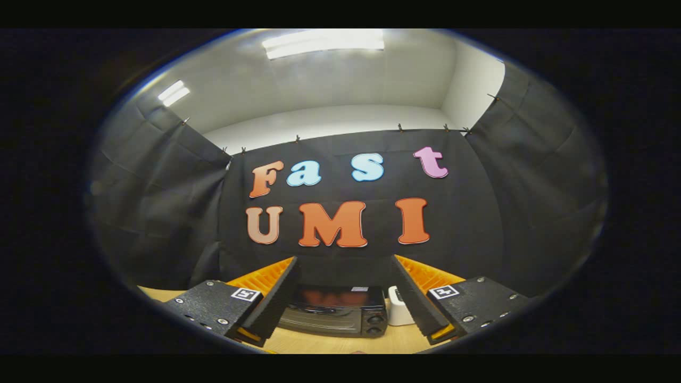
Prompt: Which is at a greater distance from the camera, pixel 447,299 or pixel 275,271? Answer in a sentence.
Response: Comparing pixel 275,271 and pixel 447,299, the more distant object is pixel 275,271.

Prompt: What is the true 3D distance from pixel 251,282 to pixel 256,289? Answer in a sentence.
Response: As the crow flies, pixel 251,282 to pixel 256,289 is 0.4 inches.

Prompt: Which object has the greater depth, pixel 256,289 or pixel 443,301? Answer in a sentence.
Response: Comparing pixel 256,289 with pixel 443,301, the object at greater depth is pixel 256,289.

